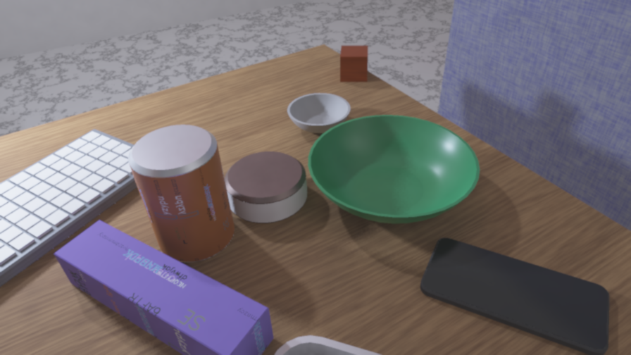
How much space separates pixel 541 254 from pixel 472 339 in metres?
0.121

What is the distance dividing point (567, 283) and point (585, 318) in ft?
0.112

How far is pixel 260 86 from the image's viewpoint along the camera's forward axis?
70.0cm

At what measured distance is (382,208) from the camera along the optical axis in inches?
18.72

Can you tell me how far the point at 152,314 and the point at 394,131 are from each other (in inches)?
13.05

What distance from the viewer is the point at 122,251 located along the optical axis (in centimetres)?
39.1

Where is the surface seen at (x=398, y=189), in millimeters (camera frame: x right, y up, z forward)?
(90, -13, 497)

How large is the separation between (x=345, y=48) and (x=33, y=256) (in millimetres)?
488

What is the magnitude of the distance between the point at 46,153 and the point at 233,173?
277 mm

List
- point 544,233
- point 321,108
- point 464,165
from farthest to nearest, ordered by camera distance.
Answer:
point 321,108, point 464,165, point 544,233

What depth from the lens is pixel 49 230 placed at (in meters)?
0.453

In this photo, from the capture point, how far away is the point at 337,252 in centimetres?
43.6

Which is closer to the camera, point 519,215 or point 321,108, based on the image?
point 519,215

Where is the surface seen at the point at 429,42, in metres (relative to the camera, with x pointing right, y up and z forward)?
(0.674, 0.799, 2.734)

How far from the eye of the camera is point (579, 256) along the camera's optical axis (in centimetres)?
42.2

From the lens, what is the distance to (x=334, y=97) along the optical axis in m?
0.618

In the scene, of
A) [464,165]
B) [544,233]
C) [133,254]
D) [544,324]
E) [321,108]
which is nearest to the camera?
[544,324]

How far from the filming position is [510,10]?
0.841m

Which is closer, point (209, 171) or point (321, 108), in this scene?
point (209, 171)

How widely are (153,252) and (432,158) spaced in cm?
31.0

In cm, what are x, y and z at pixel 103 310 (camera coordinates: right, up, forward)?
(-18.1, -11.4, 39.5)

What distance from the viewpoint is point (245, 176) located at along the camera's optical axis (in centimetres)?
47.5

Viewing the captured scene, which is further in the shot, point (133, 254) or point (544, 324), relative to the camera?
point (133, 254)
